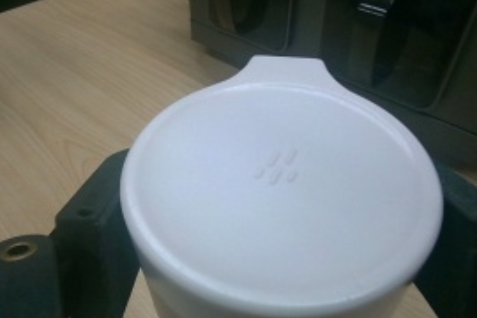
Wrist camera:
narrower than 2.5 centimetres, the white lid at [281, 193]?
No
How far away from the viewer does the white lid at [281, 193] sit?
0.073 metres
